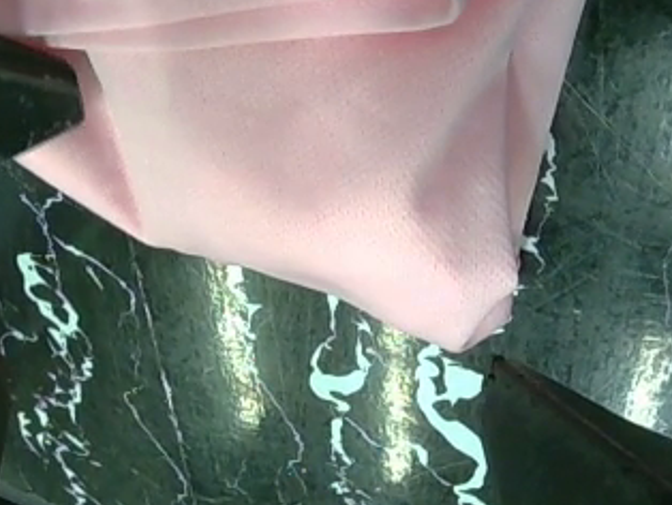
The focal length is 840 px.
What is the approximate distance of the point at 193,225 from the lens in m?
0.22

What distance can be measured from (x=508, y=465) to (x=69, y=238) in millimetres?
215

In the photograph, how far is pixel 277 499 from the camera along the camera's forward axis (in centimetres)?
35.7

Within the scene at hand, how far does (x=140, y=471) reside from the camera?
0.40 metres

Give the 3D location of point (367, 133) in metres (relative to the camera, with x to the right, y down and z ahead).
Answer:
(0.006, -0.024, 0.171)

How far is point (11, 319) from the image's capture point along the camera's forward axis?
0.36 meters

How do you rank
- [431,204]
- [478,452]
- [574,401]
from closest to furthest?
[574,401] → [431,204] → [478,452]

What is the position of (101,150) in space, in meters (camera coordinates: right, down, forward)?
(-0.065, -0.028, 0.227)

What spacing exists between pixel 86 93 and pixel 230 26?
0.06m

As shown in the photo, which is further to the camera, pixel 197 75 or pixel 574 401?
pixel 197 75

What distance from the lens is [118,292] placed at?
0.31 meters

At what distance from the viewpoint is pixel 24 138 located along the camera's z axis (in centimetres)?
20.6

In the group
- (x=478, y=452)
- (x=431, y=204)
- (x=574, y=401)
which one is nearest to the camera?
(x=574, y=401)

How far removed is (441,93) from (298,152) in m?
0.04

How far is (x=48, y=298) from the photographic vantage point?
1.100ft

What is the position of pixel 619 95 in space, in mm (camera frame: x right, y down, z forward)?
(61, -34, 190)

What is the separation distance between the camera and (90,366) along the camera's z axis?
0.35 m

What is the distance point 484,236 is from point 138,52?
87mm

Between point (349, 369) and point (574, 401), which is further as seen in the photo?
point (349, 369)

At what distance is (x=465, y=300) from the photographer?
0.19 meters

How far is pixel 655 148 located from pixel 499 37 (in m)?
0.06

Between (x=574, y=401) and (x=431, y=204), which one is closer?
(x=574, y=401)
